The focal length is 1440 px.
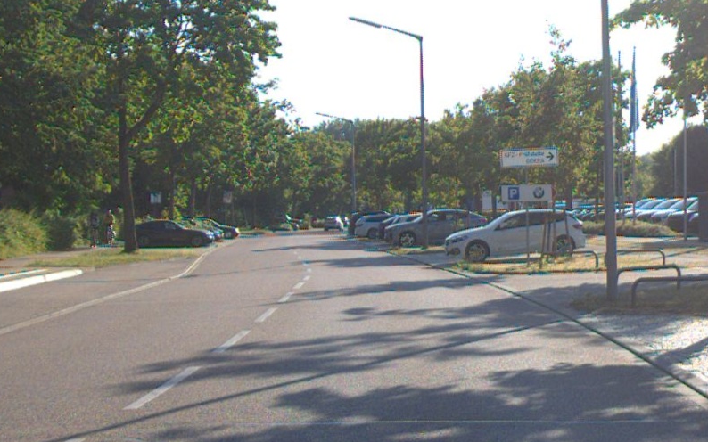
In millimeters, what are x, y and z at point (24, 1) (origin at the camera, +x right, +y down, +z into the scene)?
(-8797, -5638, 39898)

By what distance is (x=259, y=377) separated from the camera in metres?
13.5

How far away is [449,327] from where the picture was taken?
19140 millimetres

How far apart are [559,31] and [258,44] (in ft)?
68.3

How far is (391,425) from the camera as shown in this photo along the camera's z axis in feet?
33.6

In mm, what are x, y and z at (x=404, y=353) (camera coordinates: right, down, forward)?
(549, 1375, 15753)

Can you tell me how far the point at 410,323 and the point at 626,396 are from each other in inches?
322

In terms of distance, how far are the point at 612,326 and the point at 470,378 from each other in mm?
6058

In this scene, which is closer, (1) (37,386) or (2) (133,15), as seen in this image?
(1) (37,386)

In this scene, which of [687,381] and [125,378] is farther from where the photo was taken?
[125,378]

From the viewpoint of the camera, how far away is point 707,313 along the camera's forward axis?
19716 mm

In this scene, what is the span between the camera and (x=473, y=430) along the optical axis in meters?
9.99

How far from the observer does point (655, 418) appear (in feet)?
34.3

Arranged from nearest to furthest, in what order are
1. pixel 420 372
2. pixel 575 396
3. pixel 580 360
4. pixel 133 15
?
1. pixel 575 396
2. pixel 420 372
3. pixel 580 360
4. pixel 133 15

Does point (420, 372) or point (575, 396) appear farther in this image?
point (420, 372)

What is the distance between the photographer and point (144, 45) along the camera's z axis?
55626 mm

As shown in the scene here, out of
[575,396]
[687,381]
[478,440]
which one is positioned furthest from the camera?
[687,381]

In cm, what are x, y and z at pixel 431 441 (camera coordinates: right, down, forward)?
(51, 139, 955)

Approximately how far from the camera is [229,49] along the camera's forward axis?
6249 centimetres

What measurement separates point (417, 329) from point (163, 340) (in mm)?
3269

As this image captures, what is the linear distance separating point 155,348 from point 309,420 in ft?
22.3

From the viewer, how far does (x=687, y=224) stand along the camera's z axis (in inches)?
2278

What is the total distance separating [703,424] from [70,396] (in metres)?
5.60
